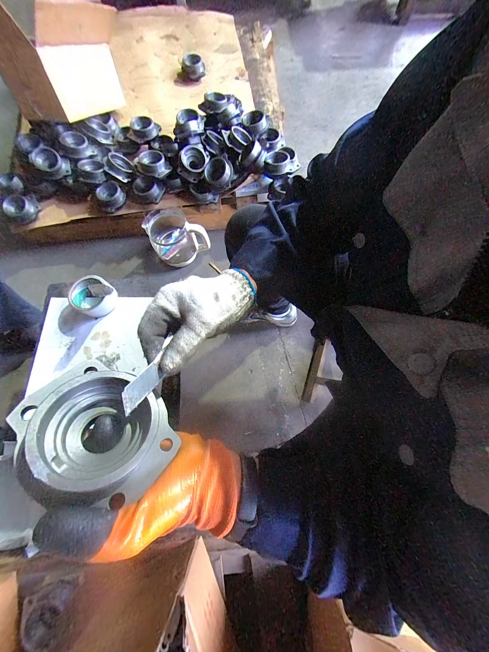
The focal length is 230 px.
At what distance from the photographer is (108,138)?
930 millimetres

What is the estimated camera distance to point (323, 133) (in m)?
1.162

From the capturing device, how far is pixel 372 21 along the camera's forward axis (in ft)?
4.719

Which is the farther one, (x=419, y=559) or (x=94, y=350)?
(x=94, y=350)

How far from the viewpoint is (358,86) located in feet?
4.240

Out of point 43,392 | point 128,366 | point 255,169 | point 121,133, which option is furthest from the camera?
point 121,133

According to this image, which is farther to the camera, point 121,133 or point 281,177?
point 121,133

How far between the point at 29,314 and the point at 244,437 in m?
0.787

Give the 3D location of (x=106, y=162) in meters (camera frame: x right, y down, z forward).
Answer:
(-0.514, -0.607, 0.842)

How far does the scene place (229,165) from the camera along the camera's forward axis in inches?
31.28

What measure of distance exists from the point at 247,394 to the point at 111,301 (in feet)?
1.629

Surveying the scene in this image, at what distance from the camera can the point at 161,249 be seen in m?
0.864

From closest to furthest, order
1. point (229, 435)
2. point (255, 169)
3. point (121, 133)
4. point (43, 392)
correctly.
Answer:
point (43, 392)
point (229, 435)
point (255, 169)
point (121, 133)

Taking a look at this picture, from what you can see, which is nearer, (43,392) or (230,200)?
(43,392)

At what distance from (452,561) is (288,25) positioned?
2.463m

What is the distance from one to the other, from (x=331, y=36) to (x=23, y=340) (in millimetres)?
2394

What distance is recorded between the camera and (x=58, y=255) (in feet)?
3.179

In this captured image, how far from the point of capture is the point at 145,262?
93.3cm

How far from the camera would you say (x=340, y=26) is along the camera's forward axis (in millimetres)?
1452

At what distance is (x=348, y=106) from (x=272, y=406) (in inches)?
64.71

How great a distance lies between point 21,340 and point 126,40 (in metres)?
1.736

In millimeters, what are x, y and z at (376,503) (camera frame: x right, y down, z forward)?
(150, 202, 258)

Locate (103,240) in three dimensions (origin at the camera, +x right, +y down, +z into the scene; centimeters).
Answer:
(-61.6, -37.1, 98.9)
